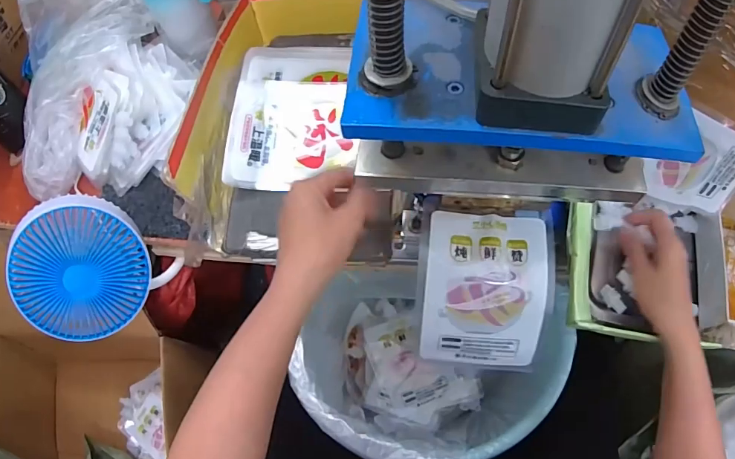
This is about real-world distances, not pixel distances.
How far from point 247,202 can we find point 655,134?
1.278 feet

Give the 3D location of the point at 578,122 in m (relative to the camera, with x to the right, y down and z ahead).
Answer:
(0.120, -0.061, 0.236)

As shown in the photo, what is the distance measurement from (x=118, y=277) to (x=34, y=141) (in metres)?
0.266

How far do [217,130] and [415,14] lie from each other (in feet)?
0.989

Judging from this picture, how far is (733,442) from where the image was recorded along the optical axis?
0.451 m

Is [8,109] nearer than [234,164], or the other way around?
[234,164]

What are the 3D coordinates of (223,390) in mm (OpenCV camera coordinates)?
(-100, 111, 290)

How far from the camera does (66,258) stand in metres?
0.391

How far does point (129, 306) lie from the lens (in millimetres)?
466

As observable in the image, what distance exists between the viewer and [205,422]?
28.4 centimetres

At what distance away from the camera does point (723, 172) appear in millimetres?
354

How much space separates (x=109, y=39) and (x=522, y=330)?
63.3 cm

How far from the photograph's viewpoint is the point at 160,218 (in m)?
0.511

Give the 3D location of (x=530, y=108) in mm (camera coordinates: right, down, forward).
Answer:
(88, -65, 230)

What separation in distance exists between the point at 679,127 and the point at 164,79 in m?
0.596

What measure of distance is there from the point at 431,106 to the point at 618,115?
4.78 inches

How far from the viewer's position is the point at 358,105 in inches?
10.35

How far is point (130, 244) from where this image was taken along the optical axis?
443mm

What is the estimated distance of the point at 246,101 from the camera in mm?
497
